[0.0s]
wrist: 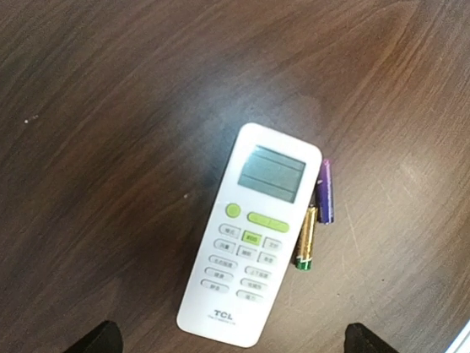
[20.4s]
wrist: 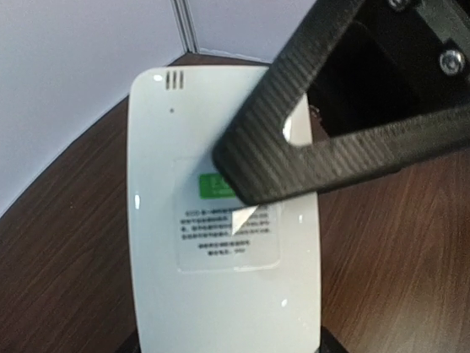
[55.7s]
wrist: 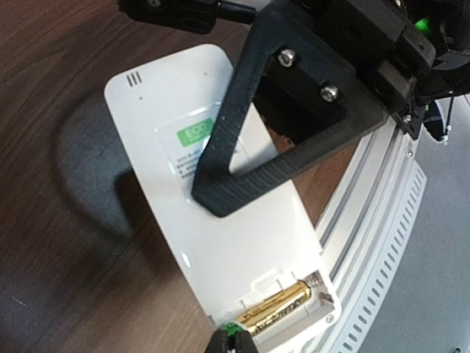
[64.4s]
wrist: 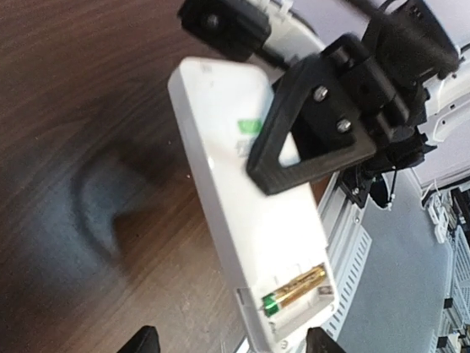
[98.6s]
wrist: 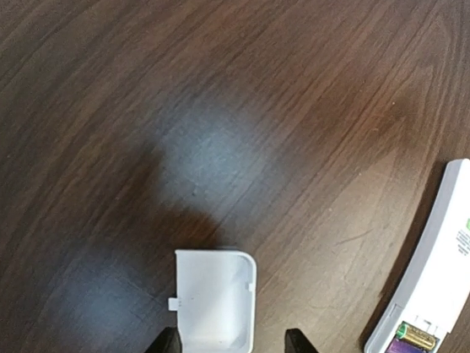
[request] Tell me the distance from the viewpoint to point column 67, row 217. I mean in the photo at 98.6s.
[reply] 4.9 inches
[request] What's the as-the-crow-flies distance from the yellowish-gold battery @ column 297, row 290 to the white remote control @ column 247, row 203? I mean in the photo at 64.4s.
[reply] 1.8 inches
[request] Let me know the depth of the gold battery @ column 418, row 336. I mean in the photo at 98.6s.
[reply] 5.0 inches
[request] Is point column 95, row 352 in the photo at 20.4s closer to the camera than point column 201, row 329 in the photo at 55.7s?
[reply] no
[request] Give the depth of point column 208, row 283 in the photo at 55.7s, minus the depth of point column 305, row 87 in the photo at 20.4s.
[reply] 1.3 inches
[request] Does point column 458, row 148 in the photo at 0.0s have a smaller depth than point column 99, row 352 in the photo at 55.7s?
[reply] no
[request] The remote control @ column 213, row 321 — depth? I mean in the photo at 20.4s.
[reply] 2.7 inches
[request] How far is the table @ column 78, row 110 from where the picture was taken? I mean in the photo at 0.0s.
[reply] 7.1 inches
